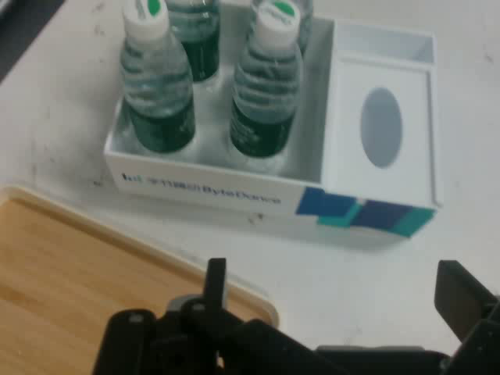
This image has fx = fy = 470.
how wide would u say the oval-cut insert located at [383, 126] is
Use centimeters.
~3.8 centimeters.
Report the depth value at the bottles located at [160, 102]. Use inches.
~15.2 inches.
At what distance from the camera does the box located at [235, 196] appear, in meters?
~0.445 meters.
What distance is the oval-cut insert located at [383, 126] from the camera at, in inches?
~17.3 inches.
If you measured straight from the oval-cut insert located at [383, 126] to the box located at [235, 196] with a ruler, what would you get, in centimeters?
~15.2 centimeters.
